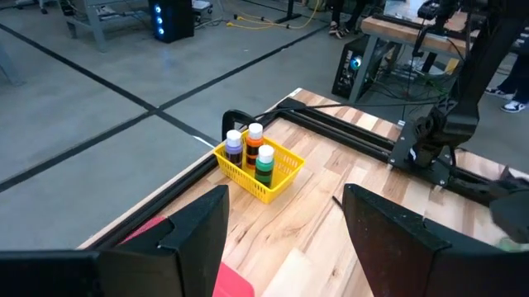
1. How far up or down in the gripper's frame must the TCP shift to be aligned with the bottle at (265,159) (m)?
down 0.121
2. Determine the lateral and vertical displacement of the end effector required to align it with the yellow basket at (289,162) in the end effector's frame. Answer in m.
right 0.037 / down 0.154
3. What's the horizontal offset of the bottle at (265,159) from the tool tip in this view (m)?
left 0.012
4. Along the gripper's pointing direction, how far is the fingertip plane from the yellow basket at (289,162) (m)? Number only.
0.415
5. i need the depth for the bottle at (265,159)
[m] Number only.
0.476
